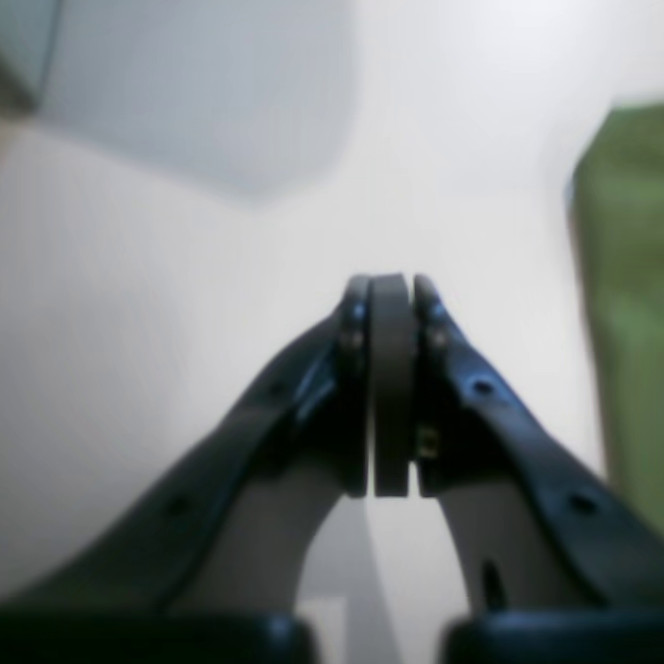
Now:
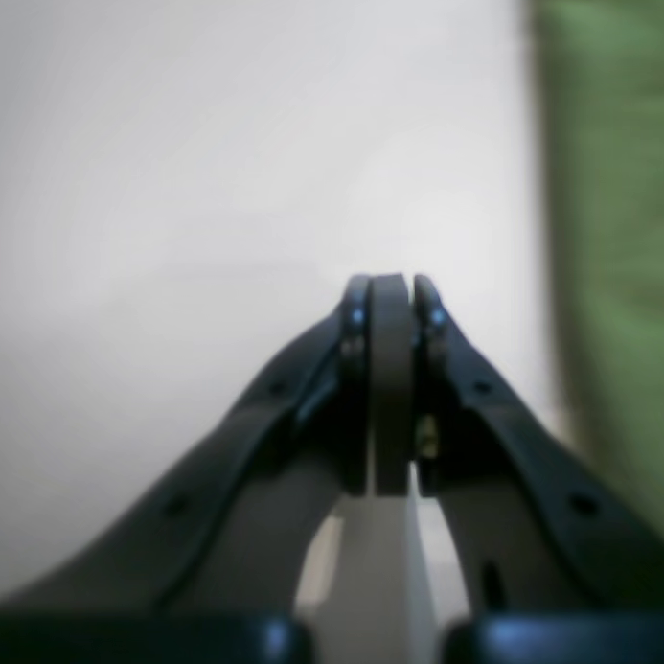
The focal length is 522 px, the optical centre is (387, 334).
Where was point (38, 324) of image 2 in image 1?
hidden
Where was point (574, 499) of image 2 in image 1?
on the gripper
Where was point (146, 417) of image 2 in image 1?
[324, 578]
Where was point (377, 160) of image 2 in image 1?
hidden
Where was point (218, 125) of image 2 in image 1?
hidden
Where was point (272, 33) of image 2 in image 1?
hidden
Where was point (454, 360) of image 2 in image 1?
on the gripper
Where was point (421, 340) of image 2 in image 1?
on the gripper
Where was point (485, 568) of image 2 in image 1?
on the gripper
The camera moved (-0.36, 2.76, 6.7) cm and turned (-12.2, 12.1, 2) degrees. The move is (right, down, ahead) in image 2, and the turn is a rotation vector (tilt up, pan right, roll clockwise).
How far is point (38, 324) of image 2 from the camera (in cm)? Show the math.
In image 1: hidden, so can't triangulate
Depth ≈ 11.7 cm
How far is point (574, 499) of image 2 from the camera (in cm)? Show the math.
In image 1: it moves with the camera, so can't triangulate
Depth ≈ 6.5 cm
